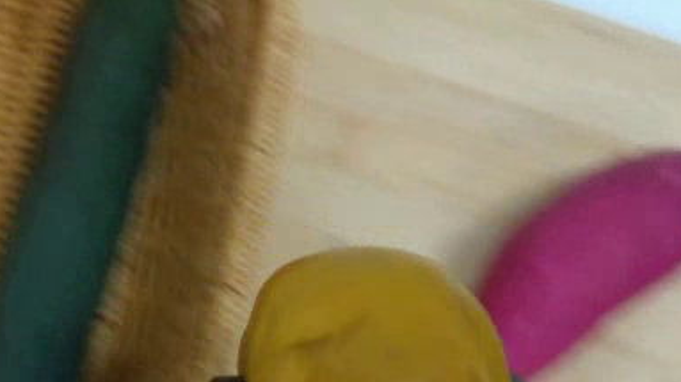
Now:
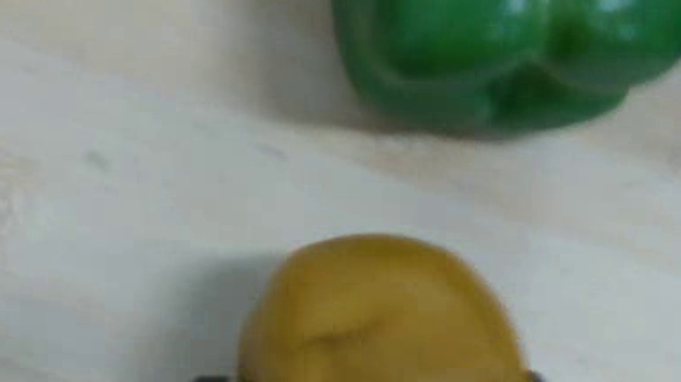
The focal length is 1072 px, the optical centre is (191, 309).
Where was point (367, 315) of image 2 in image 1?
moved
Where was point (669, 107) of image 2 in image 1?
out of view
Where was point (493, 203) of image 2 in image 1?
out of view
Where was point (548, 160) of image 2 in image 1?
out of view
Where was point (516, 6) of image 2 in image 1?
out of view
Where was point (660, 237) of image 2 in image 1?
out of view
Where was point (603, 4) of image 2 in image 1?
out of view
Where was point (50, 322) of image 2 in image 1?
out of view
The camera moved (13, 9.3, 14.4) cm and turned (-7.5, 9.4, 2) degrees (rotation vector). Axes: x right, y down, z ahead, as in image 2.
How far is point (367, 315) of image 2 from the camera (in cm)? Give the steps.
Same point in image 1: it moved, so can't triangulate
Depth by eye ≈ 17.3 cm
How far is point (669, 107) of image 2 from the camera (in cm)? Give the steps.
Same point in image 1: out of view, so can't triangulate
Depth by eye ≈ 23.4 cm
